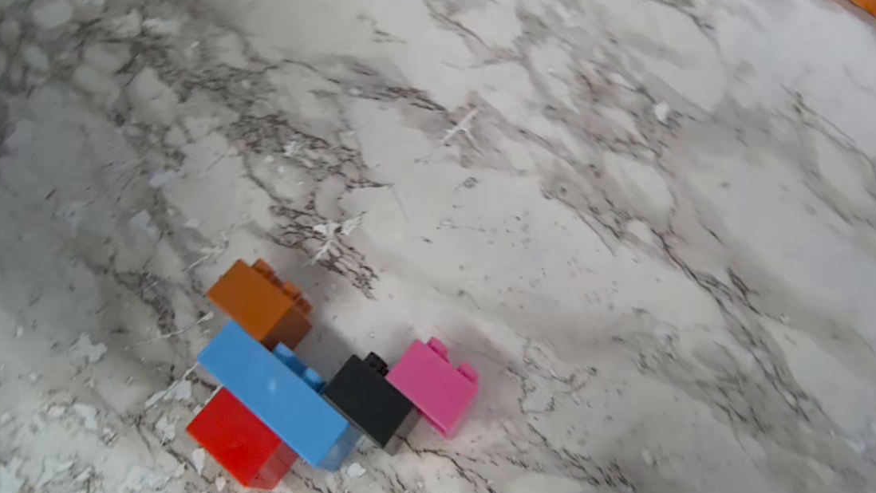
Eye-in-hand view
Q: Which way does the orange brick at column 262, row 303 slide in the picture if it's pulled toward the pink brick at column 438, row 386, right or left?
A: Right.
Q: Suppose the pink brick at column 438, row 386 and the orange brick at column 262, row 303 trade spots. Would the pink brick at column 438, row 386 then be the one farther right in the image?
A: No.
